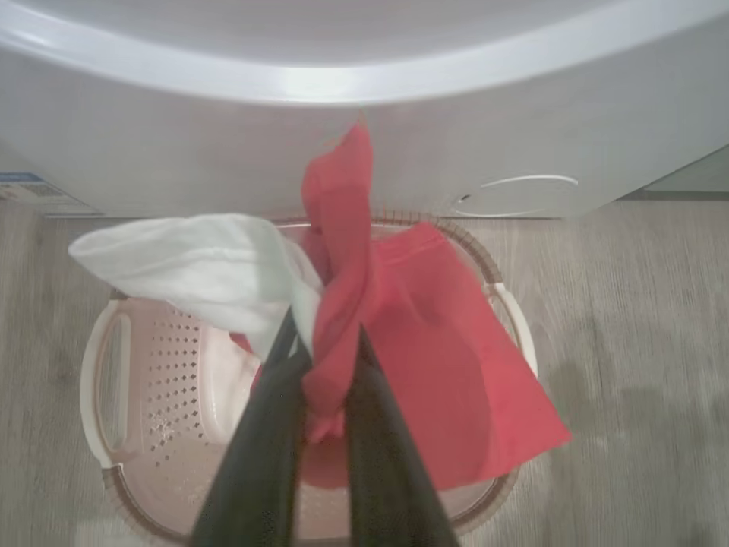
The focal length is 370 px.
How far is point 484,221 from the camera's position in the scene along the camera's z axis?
0.488m

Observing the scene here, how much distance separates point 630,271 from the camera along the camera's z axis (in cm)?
49.1

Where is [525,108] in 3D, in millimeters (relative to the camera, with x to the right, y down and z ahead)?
(100, -103, 243)

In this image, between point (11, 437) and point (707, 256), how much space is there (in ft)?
2.944

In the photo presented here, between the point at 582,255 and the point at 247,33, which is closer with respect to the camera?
the point at 247,33

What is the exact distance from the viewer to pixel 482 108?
0.242m

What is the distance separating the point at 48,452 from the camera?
0.386 m

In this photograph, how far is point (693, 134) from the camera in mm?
284

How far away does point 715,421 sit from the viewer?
45.4 centimetres

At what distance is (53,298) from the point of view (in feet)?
1.397

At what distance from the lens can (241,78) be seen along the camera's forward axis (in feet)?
0.714

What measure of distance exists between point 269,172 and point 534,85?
0.653 ft

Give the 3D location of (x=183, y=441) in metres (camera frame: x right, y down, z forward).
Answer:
(-0.177, 0.164, 0.344)

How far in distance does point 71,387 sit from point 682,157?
657mm

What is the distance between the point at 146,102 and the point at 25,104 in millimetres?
78

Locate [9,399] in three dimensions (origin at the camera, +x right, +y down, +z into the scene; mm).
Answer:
(-425, 151, 396)

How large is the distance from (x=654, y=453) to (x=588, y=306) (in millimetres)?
185

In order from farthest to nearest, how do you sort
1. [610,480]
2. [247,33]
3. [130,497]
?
[610,480], [130,497], [247,33]

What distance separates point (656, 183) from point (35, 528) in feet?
2.519

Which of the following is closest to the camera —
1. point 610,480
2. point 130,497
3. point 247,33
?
point 247,33

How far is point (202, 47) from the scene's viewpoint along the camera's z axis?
0.202m

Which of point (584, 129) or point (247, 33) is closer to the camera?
point (247, 33)

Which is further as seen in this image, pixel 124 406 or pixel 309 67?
pixel 124 406
